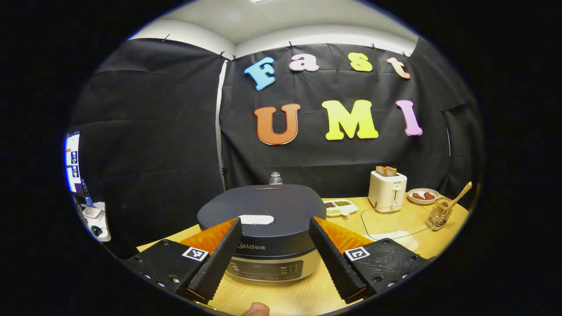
rice cooker in frame: yes
distance the toaster near <387, 191> to point <351, 105> (cm): 65.7
